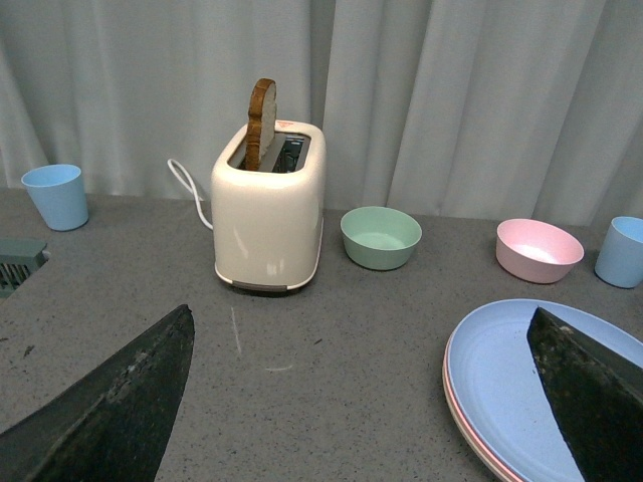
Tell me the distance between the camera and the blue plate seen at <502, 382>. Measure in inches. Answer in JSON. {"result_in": 16.3}
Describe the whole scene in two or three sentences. A grey tabletop holds a cream toaster with a slice of bread sticking out, along with bowls, cups and plates in pastel colours. A pale curtain hangs behind the table. Two dark gripper fingers reach in from the lower left and lower right.
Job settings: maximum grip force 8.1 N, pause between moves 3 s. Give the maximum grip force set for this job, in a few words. 8.1 N
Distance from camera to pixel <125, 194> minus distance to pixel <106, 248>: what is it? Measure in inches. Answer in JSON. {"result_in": 5.6}
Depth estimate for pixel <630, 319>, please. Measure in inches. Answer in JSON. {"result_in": 20.4}
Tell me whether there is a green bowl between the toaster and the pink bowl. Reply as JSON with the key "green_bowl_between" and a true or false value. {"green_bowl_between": true}
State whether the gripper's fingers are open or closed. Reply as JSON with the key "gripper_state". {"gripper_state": "open"}
